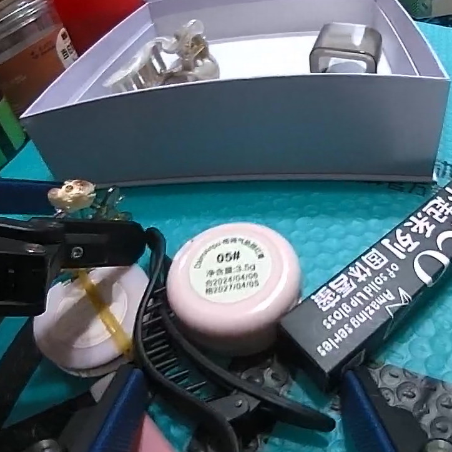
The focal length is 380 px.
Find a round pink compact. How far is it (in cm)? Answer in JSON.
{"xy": [232, 278], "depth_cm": 13.2}
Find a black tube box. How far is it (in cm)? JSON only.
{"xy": [329, 332], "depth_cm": 11.7}
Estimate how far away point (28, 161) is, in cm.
25.8
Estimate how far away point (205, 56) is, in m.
0.260
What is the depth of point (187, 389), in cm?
11.5
